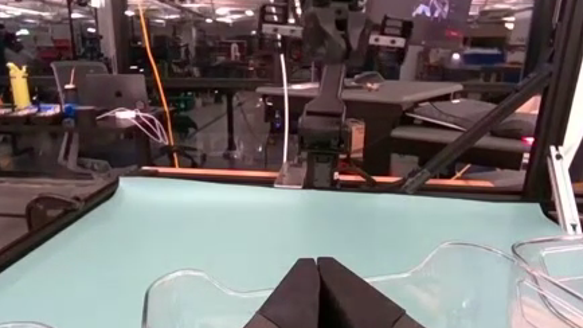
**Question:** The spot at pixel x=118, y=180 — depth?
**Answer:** 78 cm.

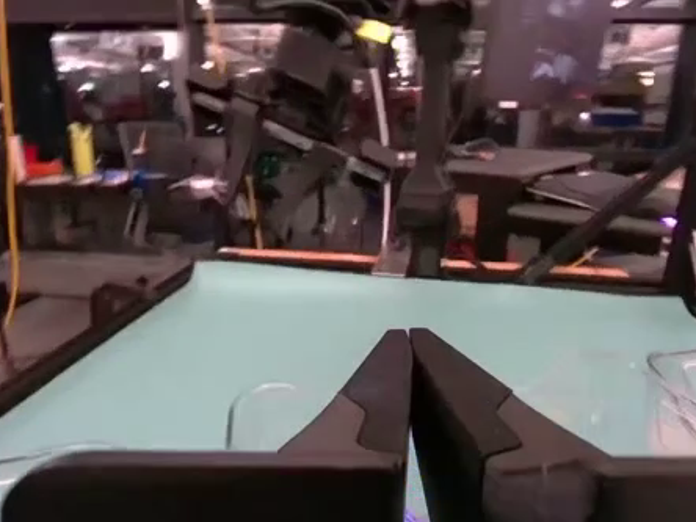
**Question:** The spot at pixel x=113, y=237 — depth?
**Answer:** 378 cm.

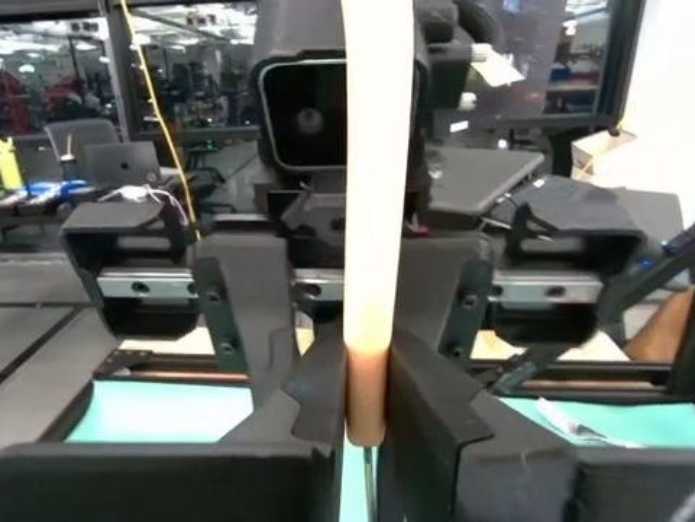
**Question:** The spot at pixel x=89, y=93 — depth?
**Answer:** 341 cm.

